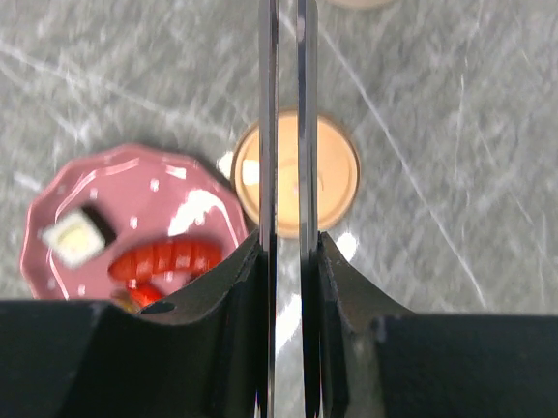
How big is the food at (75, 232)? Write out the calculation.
True span ≈ 4.1 cm
Edge pixels: (63, 215), (93, 257)
Span in the image = √((93 - 63)² + (257 - 215)²) = 52 px
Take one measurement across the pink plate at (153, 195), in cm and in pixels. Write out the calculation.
True span ≈ 17.6 cm
Edge pixels: (21, 253), (219, 184)
Span in the image = √((219 - 21)² + (253 - 184)²) = 210 px
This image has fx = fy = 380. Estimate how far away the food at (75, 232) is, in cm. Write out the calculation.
Depth = focal length · true span / span in the image = 380 · 4.1 / 52 = 30.0 cm
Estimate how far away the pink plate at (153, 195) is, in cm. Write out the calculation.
Depth = focal length · true span / span in the image = 380 · 17.6 / 210 = 31.8 cm
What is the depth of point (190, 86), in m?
0.322
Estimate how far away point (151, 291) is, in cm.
33.1
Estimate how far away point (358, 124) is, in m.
0.337
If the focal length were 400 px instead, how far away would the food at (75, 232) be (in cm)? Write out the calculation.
Depth = focal length · true span / span in the image = 400 · 4.1 / 52 = 31.5 cm
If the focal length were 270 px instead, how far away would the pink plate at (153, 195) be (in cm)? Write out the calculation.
Depth = focal length · true span / span in the image = 270 · 17.6 / 210 = 22.6 cm
